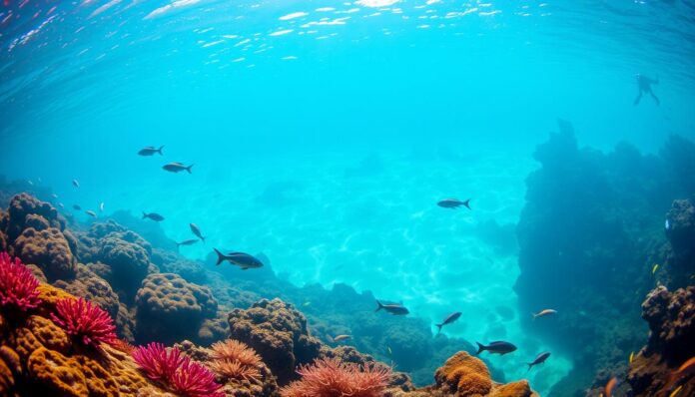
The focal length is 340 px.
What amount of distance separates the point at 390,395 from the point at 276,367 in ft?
7.30

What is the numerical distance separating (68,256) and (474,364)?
28.3ft

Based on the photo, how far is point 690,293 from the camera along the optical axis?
5215mm

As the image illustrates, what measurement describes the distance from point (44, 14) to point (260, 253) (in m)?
17.0

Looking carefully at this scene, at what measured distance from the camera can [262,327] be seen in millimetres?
5918

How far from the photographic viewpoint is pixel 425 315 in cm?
1930

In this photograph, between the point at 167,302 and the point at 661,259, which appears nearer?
the point at 167,302

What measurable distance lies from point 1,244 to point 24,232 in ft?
1.84

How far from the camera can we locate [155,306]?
8.17 metres

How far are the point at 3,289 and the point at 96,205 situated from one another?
2946 inches

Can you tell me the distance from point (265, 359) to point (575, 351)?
16.1 meters

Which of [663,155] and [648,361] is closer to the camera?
[648,361]

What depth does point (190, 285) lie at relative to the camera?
33.1ft

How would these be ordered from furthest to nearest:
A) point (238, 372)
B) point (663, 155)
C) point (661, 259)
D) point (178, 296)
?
point (663, 155)
point (661, 259)
point (178, 296)
point (238, 372)

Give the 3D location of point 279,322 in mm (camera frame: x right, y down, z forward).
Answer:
(-1256, 2283, 6273)

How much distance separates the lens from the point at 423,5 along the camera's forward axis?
26984 millimetres

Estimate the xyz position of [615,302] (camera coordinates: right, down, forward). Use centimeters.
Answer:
(1255, 488, 1598)

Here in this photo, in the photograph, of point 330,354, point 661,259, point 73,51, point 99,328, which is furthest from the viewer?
point 73,51

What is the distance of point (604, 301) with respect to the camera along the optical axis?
53.6 ft

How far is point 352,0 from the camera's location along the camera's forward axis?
24172 millimetres

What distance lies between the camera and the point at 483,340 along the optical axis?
1781 centimetres

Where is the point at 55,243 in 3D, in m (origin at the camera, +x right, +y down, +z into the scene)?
(-6.63, 1.03, 7.75)

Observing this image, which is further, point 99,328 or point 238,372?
point 238,372
